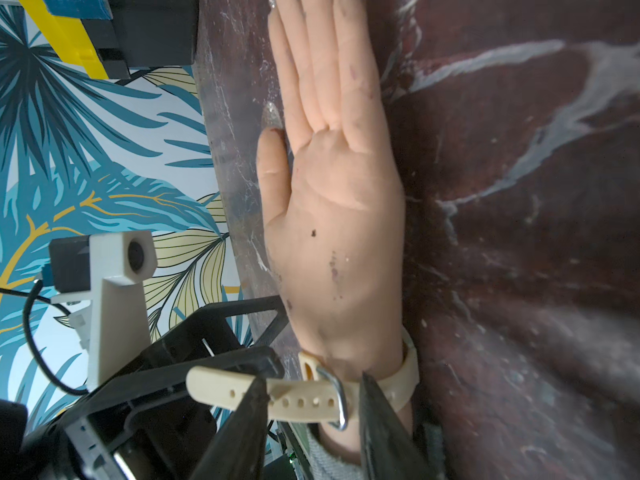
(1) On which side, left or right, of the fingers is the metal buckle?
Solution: Right.
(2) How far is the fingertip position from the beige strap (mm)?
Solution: Approximately 9 mm.
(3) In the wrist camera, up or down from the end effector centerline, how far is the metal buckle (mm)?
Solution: 15 mm down.
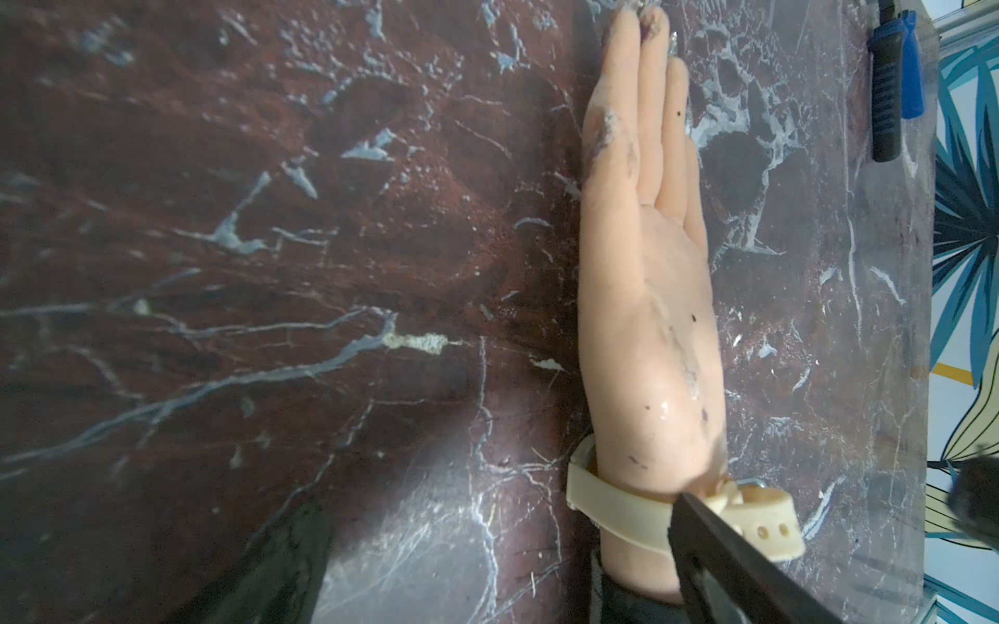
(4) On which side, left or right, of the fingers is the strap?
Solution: Right.
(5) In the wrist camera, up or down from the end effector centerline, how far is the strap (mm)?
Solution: 11 mm down.
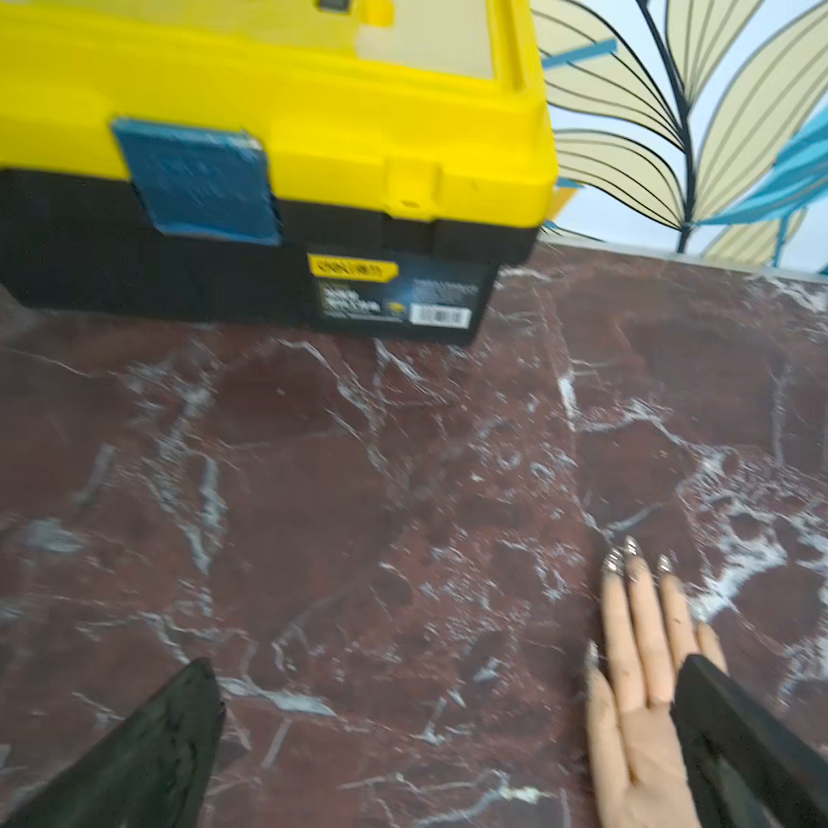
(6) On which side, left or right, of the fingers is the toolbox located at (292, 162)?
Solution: Left.
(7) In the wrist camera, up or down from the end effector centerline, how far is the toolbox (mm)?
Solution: 88 mm up.
